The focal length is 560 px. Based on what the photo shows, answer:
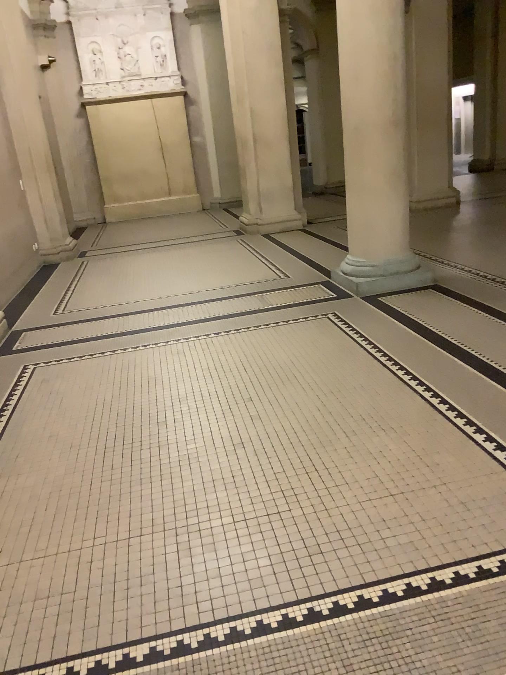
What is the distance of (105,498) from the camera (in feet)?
7.79

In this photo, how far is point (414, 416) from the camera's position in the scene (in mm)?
2758

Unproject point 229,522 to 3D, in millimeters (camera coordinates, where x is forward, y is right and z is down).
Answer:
(2146, -86, 736)

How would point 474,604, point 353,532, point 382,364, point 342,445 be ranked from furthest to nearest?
1. point 382,364
2. point 342,445
3. point 353,532
4. point 474,604

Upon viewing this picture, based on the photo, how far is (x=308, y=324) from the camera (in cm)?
432

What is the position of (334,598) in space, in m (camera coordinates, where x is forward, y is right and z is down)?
(1.72, 0.26, 0.83)

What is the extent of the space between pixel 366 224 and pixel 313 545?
3482 millimetres

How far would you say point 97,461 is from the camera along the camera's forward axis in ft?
8.81

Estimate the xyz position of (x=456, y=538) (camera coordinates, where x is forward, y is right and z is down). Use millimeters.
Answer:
(1908, 696, 708)

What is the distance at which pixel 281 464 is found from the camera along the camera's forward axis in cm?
249

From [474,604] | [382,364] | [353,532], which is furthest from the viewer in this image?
[382,364]

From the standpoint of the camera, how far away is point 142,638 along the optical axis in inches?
65.3

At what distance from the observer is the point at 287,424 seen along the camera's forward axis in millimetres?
2826

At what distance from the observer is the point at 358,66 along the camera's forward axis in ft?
14.6

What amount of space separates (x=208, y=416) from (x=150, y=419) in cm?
33

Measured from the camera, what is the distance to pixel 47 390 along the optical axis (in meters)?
3.64

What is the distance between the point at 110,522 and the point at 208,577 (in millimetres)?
537

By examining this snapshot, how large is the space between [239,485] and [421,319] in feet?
7.51

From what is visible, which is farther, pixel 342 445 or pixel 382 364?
pixel 382 364

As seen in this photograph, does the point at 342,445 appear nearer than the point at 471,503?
No

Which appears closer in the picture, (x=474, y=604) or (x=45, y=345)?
(x=474, y=604)

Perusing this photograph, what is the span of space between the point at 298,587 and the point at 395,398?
1415 mm

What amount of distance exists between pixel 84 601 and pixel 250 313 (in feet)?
10.2
